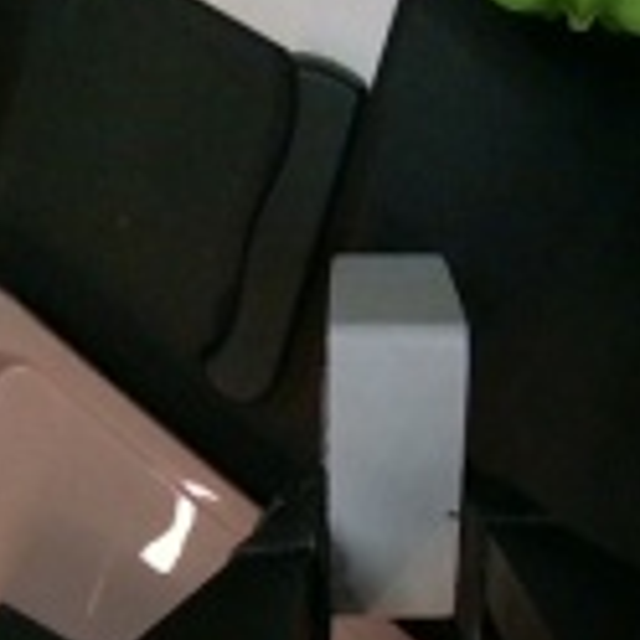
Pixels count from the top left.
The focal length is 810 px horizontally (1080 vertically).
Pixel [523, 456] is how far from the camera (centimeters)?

17.4

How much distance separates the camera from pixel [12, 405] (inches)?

7.1

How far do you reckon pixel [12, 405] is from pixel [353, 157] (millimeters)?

85

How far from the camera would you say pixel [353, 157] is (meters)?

0.161

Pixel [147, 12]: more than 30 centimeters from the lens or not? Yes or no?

no

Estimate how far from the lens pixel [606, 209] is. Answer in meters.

0.160

